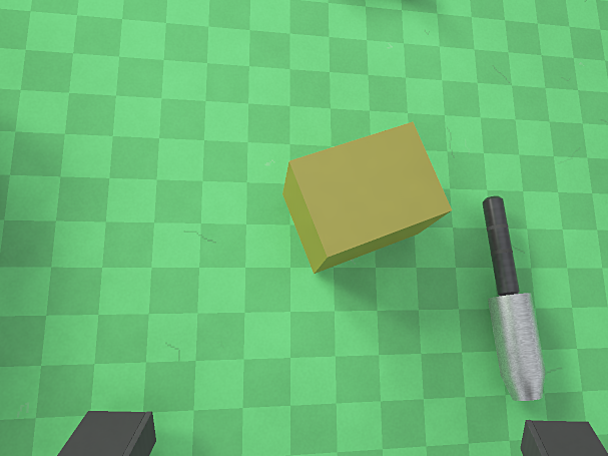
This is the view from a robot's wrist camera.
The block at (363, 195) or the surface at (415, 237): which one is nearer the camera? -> The closer one is the block at (363, 195).
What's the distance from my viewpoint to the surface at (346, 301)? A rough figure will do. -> 15 centimeters or so.
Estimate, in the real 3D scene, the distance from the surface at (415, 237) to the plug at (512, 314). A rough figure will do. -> 4 centimeters
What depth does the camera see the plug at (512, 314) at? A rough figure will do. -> About 14 centimeters.
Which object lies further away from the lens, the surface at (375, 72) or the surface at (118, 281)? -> The surface at (375, 72) is farther.
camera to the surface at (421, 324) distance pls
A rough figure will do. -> The surface at (421, 324) sits about 15 centimeters away.
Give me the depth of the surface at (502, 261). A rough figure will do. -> It's 15 centimeters away.
